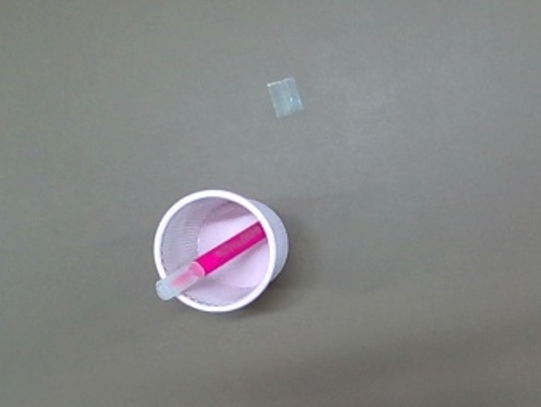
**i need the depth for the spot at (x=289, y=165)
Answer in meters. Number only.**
0.551

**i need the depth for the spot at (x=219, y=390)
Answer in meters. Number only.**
0.562

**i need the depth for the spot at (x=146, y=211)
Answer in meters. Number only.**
0.571

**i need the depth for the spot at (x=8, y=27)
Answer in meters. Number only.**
0.586

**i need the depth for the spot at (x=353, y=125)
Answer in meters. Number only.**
0.543

